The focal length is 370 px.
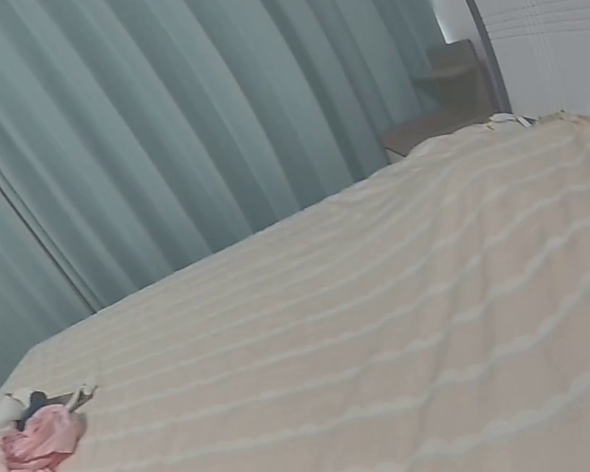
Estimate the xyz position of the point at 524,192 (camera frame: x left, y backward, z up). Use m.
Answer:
(-0.303, -0.489, 0.072)

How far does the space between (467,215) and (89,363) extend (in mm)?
921

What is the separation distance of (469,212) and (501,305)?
19.1 cm

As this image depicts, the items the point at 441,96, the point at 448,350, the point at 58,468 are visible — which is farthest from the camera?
the point at 441,96

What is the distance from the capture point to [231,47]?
1.262m

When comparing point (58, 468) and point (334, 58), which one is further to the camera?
point (334, 58)

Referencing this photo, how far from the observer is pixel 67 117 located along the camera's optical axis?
127.8cm

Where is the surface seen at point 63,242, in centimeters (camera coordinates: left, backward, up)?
(98.2, -143.5, 2.2)

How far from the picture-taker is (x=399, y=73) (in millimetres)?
1406

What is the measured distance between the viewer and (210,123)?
1.341m

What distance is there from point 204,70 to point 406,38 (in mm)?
715

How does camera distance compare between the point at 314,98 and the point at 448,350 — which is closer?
the point at 448,350

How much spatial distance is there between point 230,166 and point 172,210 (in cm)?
28.4

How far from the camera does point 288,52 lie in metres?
1.286

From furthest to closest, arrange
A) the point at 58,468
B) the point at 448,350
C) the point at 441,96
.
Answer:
1. the point at 441,96
2. the point at 58,468
3. the point at 448,350

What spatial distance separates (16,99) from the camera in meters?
1.229

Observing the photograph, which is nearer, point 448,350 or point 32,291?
point 448,350

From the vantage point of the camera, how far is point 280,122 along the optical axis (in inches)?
53.70

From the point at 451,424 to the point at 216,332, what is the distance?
19.42 inches

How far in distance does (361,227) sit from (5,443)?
820mm

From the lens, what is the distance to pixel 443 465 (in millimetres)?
281

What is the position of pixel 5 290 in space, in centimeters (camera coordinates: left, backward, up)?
(141.4, -149.2, -18.7)

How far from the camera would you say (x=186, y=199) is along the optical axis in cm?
142.2
